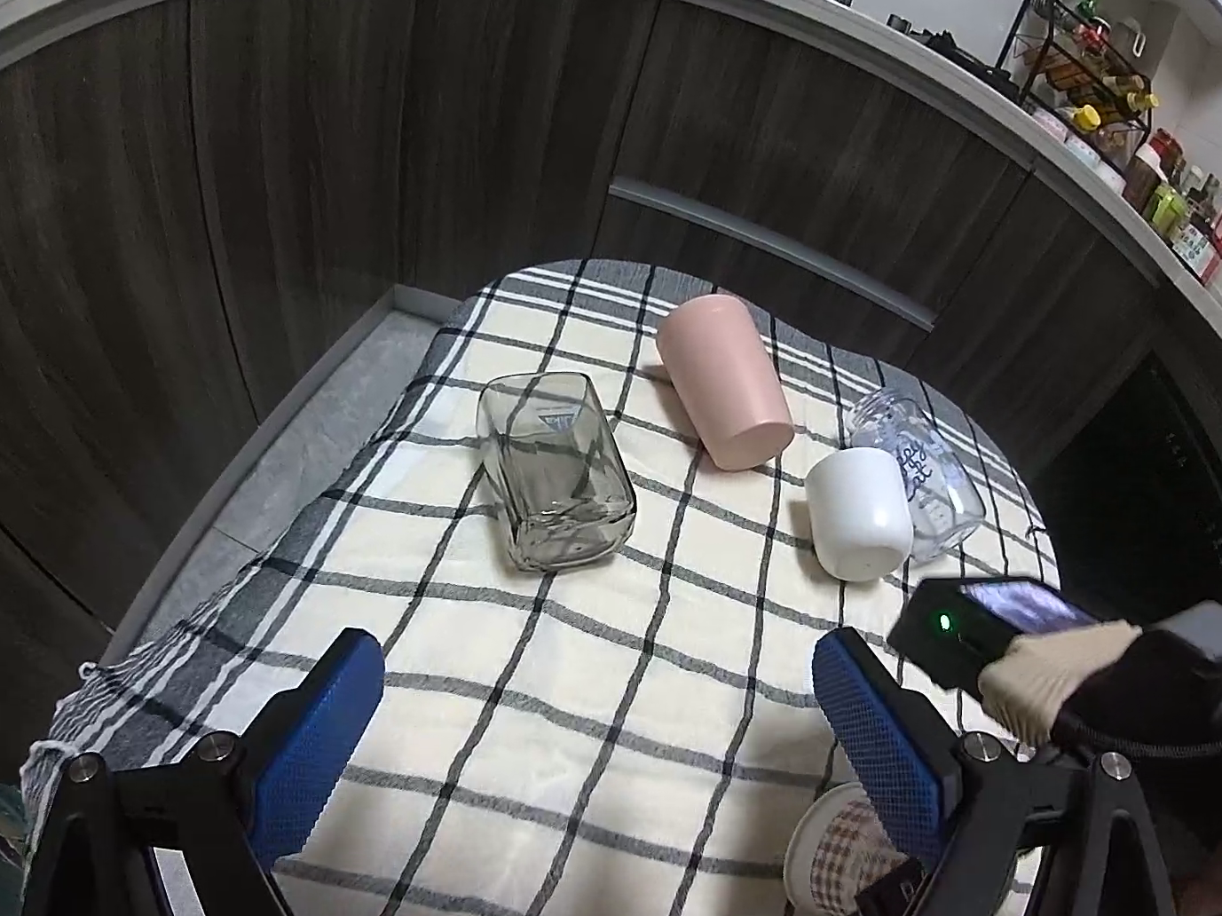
> Reading the image from its top edge downward, does the white cup at pixel (863, 530) come after the pink cup at pixel (715, 358)?
yes
> The white cup at pixel (863, 530) lands on which side, left or right, if the image is flipped side-to-side?
left
